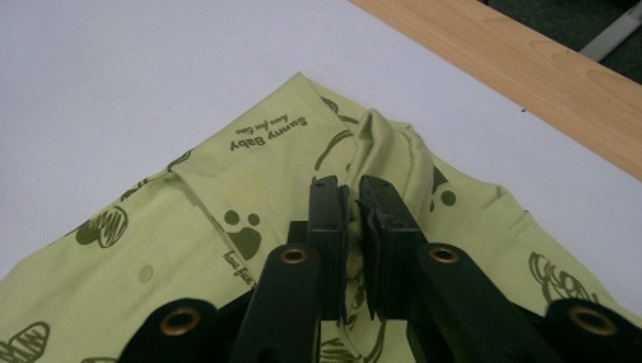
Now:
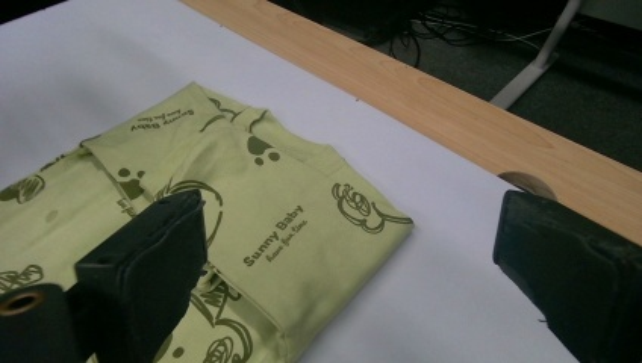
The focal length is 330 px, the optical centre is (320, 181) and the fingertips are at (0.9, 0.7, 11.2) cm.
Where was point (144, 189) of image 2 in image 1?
[260, 243]
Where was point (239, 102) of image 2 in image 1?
[363, 106]
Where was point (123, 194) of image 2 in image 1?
[231, 246]
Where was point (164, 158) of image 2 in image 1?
[280, 194]
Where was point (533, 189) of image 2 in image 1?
out of view
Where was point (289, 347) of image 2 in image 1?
out of view
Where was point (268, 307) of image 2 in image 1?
out of view
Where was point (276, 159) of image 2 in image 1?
[451, 203]
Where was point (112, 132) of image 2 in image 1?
[206, 150]
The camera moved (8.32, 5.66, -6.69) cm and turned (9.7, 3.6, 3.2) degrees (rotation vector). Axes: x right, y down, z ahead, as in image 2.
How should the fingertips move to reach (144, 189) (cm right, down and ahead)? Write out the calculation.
Match in image 1: (260, 243)
Lens distortion: small
With the camera's turn undone = (260, 243) rotated by (-9.7, -3.6, -3.2) degrees = (240, 309)
Disparity in y = 309 - 189 = 120 px
Pixels from centre = 309 - 181 = 128 px
Depth = (focal length * move down - pixels from centre * move ahead) / disparity = (330 * 5.66 - 128 * (-6.69)) / 120 = (1867.8 - (-856.32)) / 120 = 2724.12 / 120 = 22.7 cm
Right of the camera = (x - centre x) * depth / focal length = (144 - 320) * 22.7 / 330 = -12.1 cm
Down from the camera = (y - centre y) * depth / focal length = (189 - 181) * 22.7 / 330 = 0.6 cm
From the fingertips = (right, down, depth) - fingertips = (-12.1, 0.6, 22.7) - (0.9, 0.7, 11.2) = (-13.0, -0.1, 11.5) cm
Is that point where the fingertips would close? no
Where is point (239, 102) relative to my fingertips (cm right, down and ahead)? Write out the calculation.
Match in image 1: (363, 106)
Lens distortion: small
With the camera's turn undone = (363, 106) rotated by (-9.7, -3.6, -3.2) degrees = (339, 162)
Disparity in x = 339 - 239 = 100 px
Pixels from centre = 339 - 320 = 19 px
Depth = (focal length * move right - pixels from centre * move ahead) / disparity = (330 * 8.32 - 19 * (-6.69)) / 100 = (2745.6 - (-127.11)) / 100 = 2872.71 / 100 = 28.7 cm
Right of the camera = (x - centre x) * depth / focal length = (239 - 320) * 28.7 / 330 = -7.0 cm
Down from the camera = (y - centre y) * depth / focal length = (102 - 181) * 28.7 / 330 = -6.9 cm
From the fingertips = (right, down, depth) - fingertips = (-7.0, -6.9, 28.7) - (0.9, 0.7, 11.2) = (-7.9, -7.6, 17.5) cm
Is that point where the fingertips would close? no
